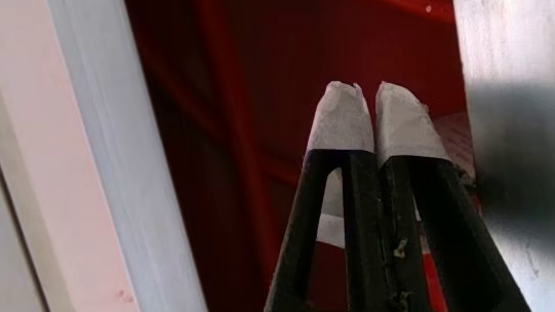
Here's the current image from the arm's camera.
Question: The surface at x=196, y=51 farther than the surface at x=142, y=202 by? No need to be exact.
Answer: I'd say 4 inches.

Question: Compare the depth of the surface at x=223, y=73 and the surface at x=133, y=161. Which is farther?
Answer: Looks like the surface at x=223, y=73.

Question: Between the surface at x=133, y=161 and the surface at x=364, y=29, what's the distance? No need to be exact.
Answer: About 10 inches apart.

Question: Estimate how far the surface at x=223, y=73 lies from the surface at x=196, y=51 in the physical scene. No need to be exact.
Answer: Just about 1 inch.

